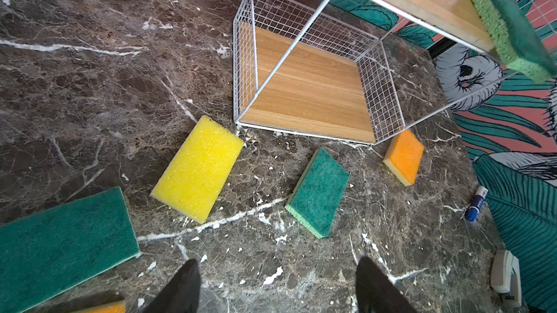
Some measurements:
[request] Would cropping away the right half of the photo leave the dark green sponge at <40, 254> in it?
[reply] yes
[request] Seen through the front of a slide of this image, which side holds the dark green sponge at <40, 254>, right or left?
[reply] left
